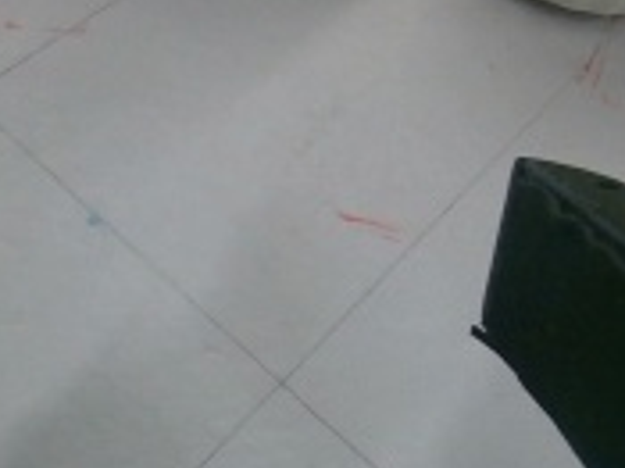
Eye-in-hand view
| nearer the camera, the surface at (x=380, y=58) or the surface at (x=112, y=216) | The surface at (x=112, y=216). |
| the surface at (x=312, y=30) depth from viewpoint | 20 centimeters. |
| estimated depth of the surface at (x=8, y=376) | 13 centimeters. |
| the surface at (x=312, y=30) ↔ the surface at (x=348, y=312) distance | 8 centimeters. |
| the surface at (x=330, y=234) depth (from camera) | 17 centimeters. |
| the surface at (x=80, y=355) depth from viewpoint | 14 centimeters. |
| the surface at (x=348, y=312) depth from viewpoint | 16 centimeters. |
